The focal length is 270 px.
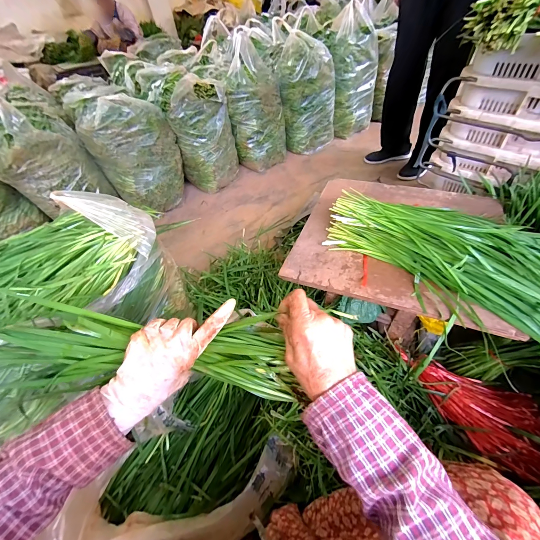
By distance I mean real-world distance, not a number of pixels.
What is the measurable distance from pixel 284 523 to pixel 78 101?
5.650 ft

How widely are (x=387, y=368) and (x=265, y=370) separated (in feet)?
1.54

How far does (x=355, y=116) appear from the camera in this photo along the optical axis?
1.67 m

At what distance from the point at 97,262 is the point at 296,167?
1.33 metres

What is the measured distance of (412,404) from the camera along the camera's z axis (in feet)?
2.18

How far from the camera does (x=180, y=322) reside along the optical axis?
34.1 cm

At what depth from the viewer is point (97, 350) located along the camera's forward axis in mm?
339

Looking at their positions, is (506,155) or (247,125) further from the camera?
(247,125)

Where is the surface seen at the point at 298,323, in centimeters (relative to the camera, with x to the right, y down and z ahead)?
(3.0, 5.6, 28.6)

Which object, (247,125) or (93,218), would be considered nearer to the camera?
(93,218)

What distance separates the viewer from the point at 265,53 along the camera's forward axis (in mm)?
1460

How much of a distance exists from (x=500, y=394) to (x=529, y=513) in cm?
48.7

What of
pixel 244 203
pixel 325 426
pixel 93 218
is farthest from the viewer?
pixel 244 203

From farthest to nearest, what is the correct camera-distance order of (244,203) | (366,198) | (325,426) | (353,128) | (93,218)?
(353,128)
(244,203)
(366,198)
(93,218)
(325,426)

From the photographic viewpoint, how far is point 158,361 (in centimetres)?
29.9

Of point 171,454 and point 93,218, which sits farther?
point 171,454

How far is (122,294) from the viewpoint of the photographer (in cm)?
52.1

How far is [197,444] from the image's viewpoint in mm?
659

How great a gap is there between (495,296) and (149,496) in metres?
0.83

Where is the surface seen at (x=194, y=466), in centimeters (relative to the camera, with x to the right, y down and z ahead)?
(-17.8, 46.1, 63.4)

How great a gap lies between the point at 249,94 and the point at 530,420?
155.6cm

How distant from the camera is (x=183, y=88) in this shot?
1.13 m

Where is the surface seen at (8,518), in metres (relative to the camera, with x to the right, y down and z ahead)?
(-0.235, 0.224, 0.244)
